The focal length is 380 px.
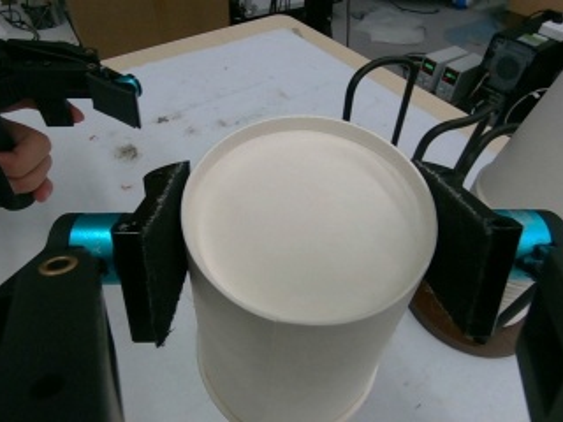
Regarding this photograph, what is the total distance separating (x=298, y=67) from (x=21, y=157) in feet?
1.31

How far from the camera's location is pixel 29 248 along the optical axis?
315 millimetres

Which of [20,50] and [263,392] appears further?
[20,50]

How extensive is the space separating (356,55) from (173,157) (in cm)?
38.2

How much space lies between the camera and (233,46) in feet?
1.91

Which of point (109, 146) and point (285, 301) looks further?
point (109, 146)

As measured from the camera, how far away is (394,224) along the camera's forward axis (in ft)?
0.28

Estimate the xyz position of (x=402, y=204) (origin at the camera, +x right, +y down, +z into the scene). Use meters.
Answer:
(0.027, -0.001, 0.088)

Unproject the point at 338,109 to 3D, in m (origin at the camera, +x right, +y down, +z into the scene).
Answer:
(0.071, -0.126, 0.480)

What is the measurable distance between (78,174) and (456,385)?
0.38 m

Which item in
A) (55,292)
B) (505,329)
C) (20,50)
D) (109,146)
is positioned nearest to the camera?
(55,292)

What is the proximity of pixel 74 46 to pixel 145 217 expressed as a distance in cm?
21.6

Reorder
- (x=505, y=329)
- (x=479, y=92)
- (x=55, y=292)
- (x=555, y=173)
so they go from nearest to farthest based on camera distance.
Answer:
1. (x=55, y=292)
2. (x=555, y=173)
3. (x=505, y=329)
4. (x=479, y=92)

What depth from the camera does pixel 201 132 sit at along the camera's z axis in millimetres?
434

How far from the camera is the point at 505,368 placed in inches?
10.58

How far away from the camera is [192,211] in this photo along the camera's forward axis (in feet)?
0.28

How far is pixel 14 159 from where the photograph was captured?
0.781ft

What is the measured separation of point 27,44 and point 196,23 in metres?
1.82

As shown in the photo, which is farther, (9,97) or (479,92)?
(479,92)

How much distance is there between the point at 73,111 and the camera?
25.0cm

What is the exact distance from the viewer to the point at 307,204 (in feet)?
0.29

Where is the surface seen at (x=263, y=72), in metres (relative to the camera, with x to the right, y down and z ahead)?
(-0.026, -0.192, 0.531)
